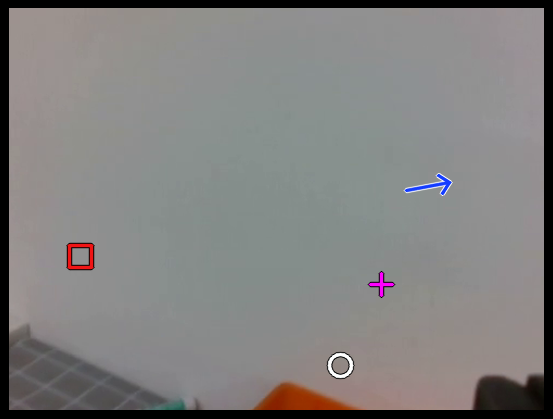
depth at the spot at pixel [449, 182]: 50.7 centimetres
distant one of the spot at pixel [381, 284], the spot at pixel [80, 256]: the spot at pixel [80, 256]
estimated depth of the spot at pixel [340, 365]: 62.1 centimetres
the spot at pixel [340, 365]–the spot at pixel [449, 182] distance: 21.5 centimetres
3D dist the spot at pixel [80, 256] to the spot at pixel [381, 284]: 38.3 centimetres
